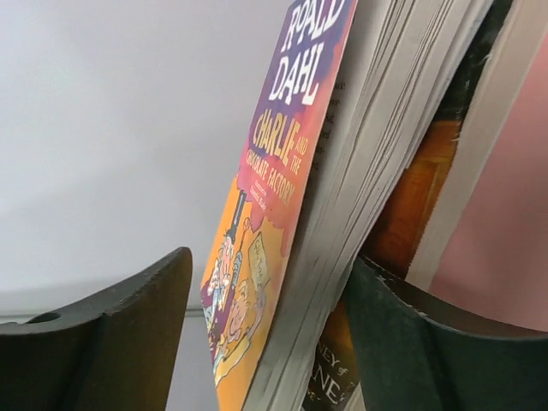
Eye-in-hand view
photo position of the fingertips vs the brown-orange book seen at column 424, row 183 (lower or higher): lower
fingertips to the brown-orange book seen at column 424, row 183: 7.1 centimetres
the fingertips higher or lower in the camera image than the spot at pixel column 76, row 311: higher
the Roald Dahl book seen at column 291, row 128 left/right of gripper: right
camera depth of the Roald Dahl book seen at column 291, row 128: 13.7 centimetres
